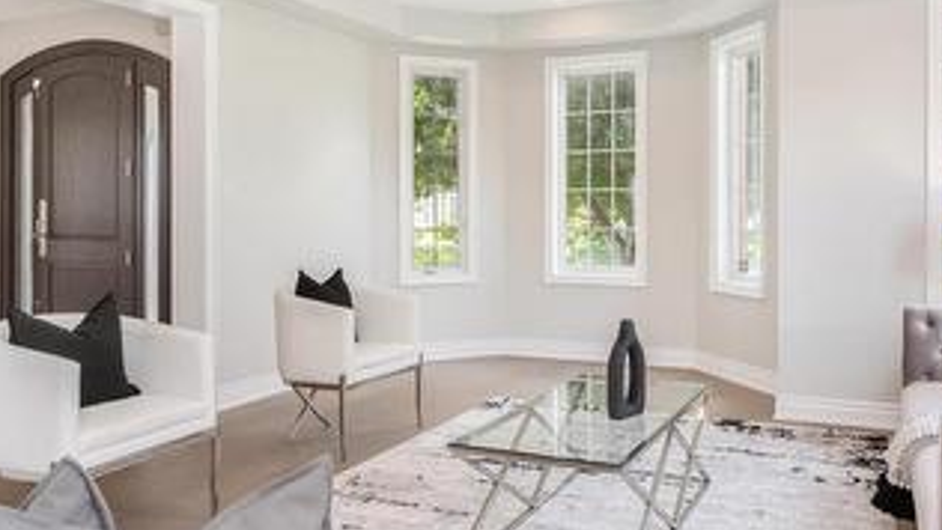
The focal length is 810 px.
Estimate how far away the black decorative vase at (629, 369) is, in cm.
314.6
